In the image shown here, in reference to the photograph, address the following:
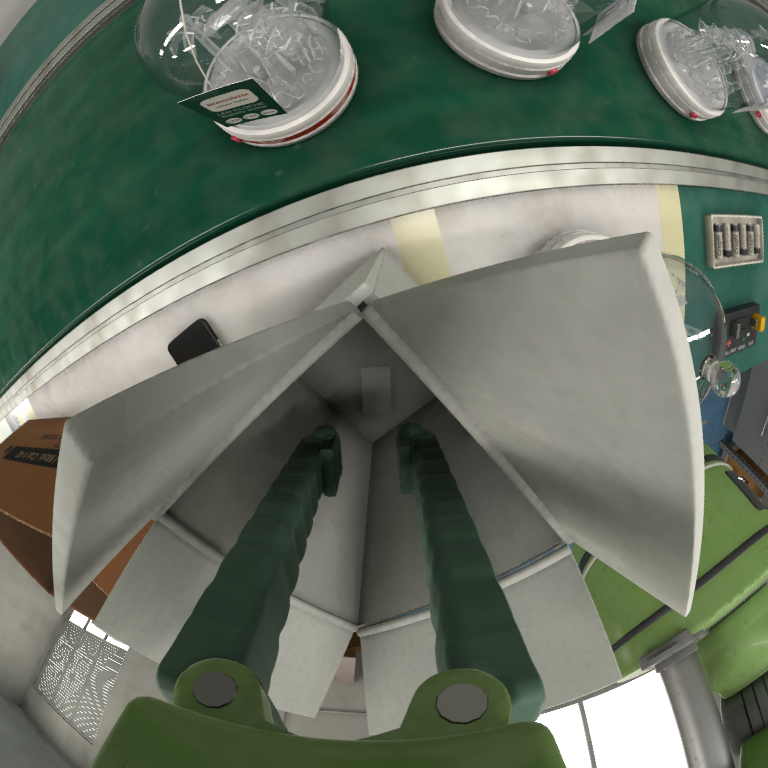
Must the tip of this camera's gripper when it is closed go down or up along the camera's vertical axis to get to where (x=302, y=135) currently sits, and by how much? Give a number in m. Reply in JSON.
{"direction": "up", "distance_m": 0.280}

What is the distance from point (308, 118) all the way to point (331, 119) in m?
0.034

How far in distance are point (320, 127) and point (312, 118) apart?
0.087 ft

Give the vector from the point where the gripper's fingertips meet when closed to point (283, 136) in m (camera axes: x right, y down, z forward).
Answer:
(-0.080, -0.273, 0.000)

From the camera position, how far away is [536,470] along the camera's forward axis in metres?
0.090

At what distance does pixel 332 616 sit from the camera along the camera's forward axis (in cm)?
18.0

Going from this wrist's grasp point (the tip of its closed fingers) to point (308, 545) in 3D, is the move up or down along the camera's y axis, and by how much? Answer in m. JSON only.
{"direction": "down", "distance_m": 0.068}

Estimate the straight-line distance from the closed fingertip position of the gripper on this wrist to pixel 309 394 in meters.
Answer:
0.147

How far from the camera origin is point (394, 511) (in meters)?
0.270

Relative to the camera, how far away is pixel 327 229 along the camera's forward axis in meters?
0.284

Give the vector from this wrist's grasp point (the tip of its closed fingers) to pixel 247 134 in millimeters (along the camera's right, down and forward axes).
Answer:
(-111, -271, -13)

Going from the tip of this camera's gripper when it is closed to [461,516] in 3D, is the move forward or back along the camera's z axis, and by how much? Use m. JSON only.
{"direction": "back", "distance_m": 0.115}

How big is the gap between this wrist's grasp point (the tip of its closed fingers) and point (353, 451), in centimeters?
12.6

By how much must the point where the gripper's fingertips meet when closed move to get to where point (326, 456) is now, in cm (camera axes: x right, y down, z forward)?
(-2.4, -0.6, -3.6)

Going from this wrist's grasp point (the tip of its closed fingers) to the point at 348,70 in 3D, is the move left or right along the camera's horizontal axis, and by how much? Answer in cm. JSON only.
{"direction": "left", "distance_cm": 2.0}

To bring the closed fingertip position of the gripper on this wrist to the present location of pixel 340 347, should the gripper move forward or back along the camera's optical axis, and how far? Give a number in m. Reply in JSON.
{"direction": "forward", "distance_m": 0.117}

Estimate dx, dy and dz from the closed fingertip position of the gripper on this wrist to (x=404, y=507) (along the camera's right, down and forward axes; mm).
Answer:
(28, 55, 36)

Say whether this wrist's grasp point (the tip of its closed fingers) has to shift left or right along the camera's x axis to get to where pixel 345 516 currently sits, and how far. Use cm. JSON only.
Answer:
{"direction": "left", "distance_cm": 2.3}

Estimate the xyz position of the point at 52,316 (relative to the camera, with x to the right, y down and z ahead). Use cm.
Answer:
(-53.3, -10.8, 32.7)

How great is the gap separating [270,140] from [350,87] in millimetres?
89
